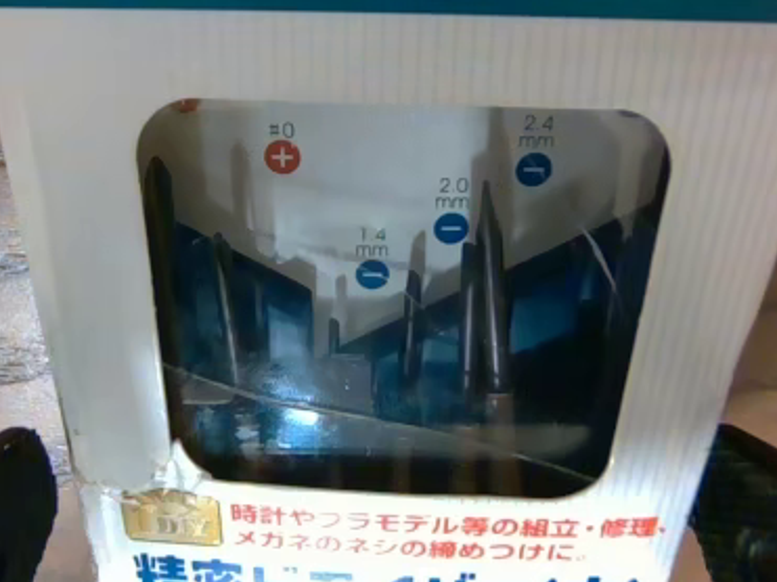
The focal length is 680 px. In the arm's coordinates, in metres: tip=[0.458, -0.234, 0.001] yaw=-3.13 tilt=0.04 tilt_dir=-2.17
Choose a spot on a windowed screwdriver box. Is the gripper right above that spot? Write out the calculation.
Windowed screwdriver box: at (405, 258)
Spot straight below the gripper: (356, 483)
Error right in the image ≈ 0.006 m
Error up in the image ≈ 0.034 m
Image right, in the arm's axes = (cos(yaw), sin(yaw)) = (cos(-3.13), sin(-3.13)) = (-1.000, -0.012)
Image up, in the arm's axes = (-sin(yaw), cos(yaw)) = (0.012, -1.000)
Move = error right · image right + error up · image up = 0.006 · (-1.000, -0.012) + 0.034 · (0.012, -1.000) = (-0.006, -0.034) m
Goal = tip + move = (0.458, -0.234) + (-0.006, -0.034) = (0.452, -0.268) m
Length of the move = √((-0.006)² + (-0.034)²) = 0.035 m
Lined up (within 0.02 m)? 0.035 ≥ 0.02, so no
